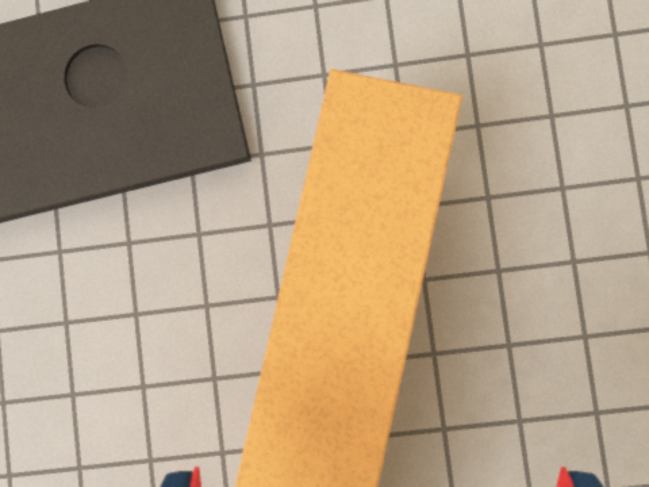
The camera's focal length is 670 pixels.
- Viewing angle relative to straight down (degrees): 5
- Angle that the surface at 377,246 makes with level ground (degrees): 0
